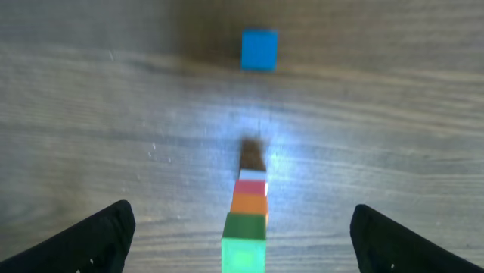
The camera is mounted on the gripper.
> Relative to the gripper, how far over to the left or right is the blue cube near (259, 39) (mm)?
right by 11 mm
> Relative to the gripper, where exactly is the green cube near (243, 250): left/right, above/below, ahead/behind (mm)?
right by 1 mm; down by 52 mm; forward by 23 mm
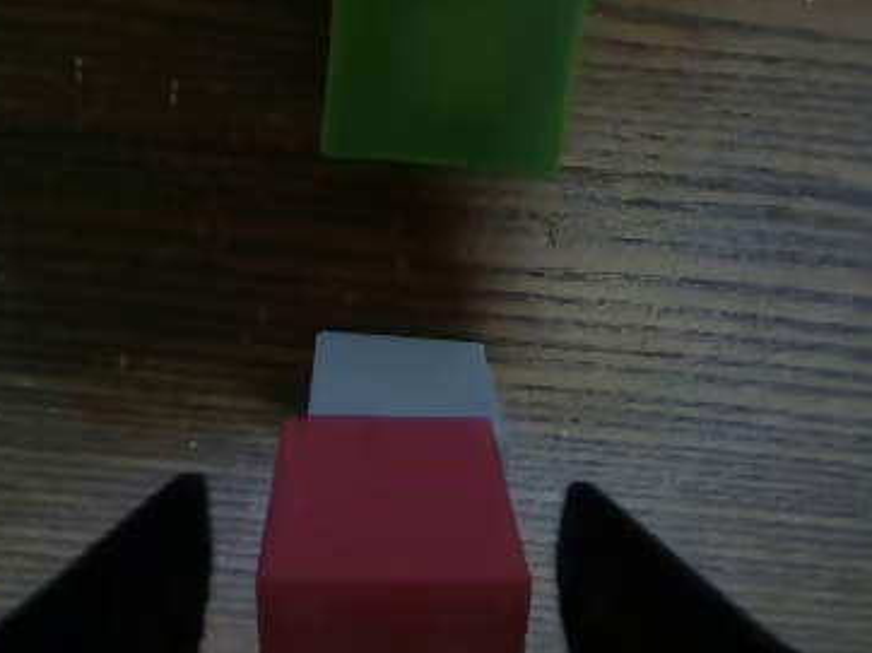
> Relative to the gripper, how far over to the left or right is the red cube (mm)?
right by 3 mm
